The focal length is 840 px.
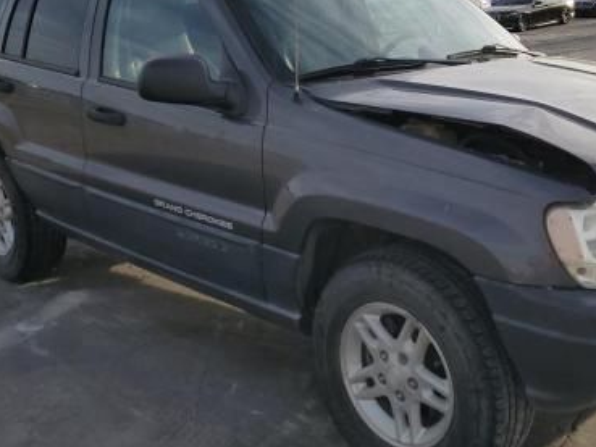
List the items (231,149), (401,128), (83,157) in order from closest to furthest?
(401,128), (231,149), (83,157)

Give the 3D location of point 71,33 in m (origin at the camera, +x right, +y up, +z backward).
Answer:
(-1.09, 0.93, -4.18)

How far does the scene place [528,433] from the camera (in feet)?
9.74

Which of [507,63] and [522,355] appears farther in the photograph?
[507,63]

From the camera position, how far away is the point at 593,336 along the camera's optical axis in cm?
233

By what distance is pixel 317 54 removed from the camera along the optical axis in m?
3.31

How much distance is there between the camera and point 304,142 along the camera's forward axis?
2.99 m

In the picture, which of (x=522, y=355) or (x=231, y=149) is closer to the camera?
(x=522, y=355)

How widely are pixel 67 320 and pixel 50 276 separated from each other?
74cm

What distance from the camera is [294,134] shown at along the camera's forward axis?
9.92 ft

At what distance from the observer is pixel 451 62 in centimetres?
357

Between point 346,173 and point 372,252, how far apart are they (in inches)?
11.2

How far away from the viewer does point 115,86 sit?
386 cm

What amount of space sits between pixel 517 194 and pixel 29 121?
2.96 meters

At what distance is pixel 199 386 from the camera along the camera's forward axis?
378 centimetres

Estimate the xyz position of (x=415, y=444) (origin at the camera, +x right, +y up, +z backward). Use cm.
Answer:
(40, -76, -288)

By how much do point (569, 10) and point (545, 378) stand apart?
1253 inches

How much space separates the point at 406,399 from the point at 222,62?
147 cm

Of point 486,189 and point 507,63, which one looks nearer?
point 486,189

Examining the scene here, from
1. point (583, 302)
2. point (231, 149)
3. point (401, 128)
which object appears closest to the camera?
point (583, 302)

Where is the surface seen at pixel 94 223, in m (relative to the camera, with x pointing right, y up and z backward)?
(-0.99, 0.00, -4.22)

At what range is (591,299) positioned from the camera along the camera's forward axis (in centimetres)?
233

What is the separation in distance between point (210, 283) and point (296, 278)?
547 millimetres
